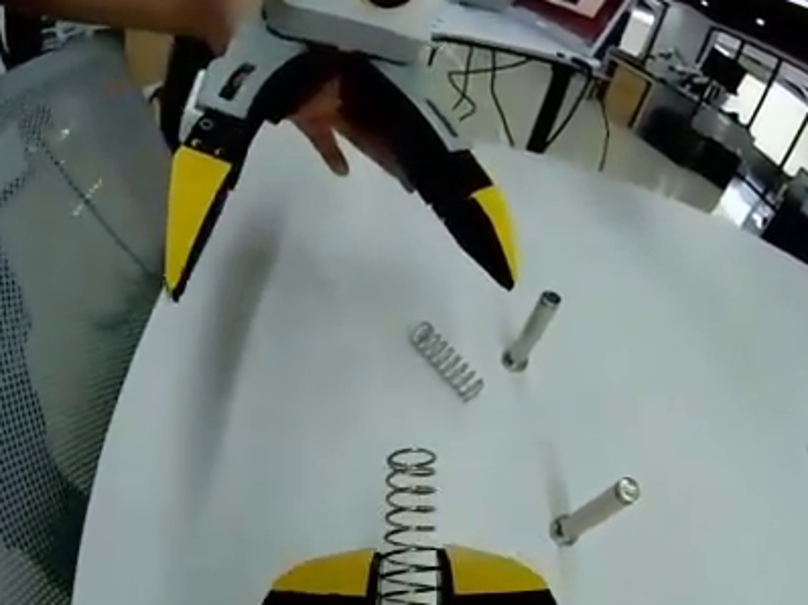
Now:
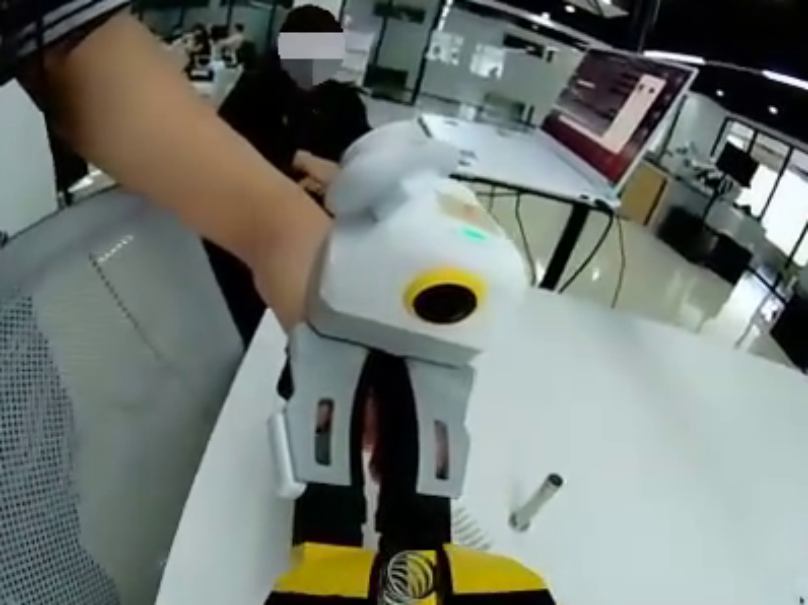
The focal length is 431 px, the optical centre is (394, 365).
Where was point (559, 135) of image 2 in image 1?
[531, 6]
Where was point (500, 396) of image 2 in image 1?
hidden
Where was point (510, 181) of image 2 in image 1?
[481, 40]
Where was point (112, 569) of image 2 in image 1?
[55, 446]
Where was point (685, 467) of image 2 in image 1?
[691, 322]
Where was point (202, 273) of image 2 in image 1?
[152, 133]
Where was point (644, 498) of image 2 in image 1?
[652, 346]
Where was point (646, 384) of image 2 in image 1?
[641, 240]
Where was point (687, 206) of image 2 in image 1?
[672, 108]
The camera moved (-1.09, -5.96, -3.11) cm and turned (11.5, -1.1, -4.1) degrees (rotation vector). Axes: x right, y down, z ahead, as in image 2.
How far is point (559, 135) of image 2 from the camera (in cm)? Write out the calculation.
Same point in image 1: (531, 6)
Lens distortion: too large to triangulate
Estimated depth ≈ 66.6 cm
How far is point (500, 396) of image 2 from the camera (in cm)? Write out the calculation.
Same point in image 1: hidden, so can't triangulate
Estimated depth ≈ 39.4 cm
